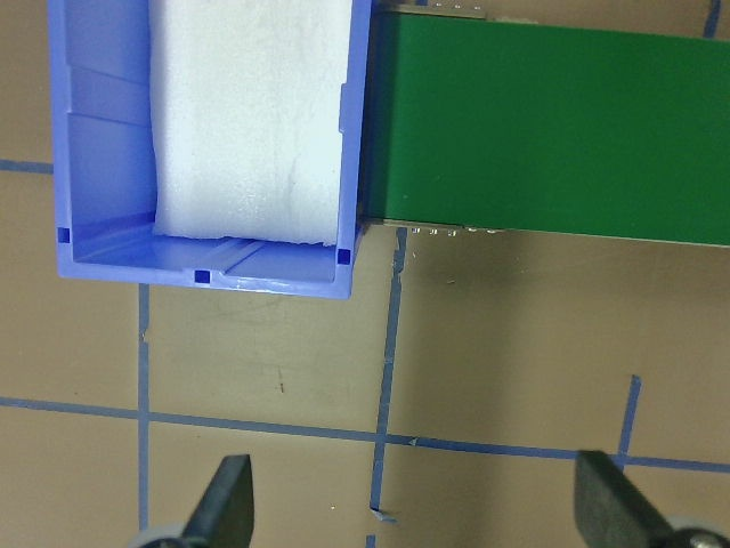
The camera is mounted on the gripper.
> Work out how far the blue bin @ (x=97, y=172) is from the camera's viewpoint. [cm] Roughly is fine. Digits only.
38
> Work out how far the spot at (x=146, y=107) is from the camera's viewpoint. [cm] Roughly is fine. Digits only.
44
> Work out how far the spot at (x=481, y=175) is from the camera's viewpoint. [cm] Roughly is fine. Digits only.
40
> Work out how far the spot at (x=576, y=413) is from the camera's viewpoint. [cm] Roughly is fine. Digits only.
52
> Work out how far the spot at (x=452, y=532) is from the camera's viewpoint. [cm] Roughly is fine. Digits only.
55
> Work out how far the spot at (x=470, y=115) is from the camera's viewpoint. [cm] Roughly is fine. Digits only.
39
